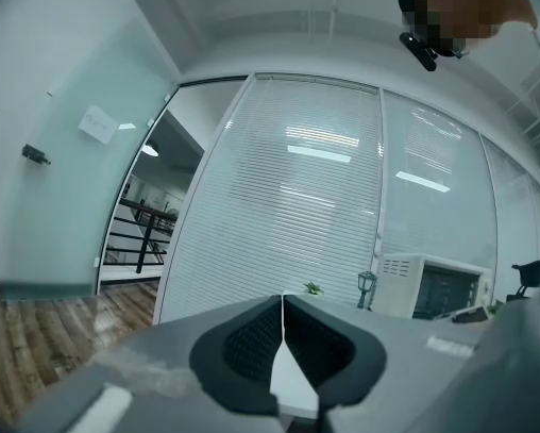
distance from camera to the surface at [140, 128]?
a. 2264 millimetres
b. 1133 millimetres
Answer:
b.
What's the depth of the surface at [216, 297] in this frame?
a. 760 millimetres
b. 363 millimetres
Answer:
a.
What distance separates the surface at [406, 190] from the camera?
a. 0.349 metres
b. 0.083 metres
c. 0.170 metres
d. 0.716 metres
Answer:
d.
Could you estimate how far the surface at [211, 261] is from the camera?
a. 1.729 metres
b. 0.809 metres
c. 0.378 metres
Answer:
b.
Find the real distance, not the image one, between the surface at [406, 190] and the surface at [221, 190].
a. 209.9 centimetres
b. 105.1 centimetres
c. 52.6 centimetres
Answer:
b.
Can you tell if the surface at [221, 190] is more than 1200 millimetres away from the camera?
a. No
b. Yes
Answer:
a.
